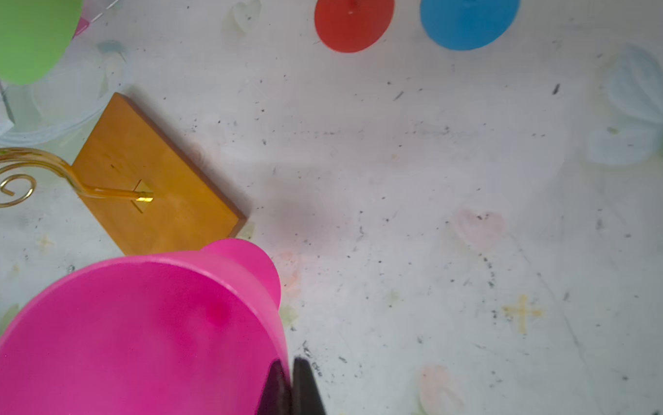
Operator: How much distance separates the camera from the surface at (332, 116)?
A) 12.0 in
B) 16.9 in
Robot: A) 12.0 in
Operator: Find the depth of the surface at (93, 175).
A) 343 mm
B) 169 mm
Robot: A) 343 mm
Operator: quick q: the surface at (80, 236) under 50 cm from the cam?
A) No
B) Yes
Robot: B) Yes
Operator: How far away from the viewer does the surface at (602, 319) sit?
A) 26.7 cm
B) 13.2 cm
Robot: A) 26.7 cm
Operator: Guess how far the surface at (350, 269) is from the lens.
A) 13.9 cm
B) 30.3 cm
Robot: B) 30.3 cm
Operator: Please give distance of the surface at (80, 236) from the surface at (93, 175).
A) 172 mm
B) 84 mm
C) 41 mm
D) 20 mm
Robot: B) 84 mm
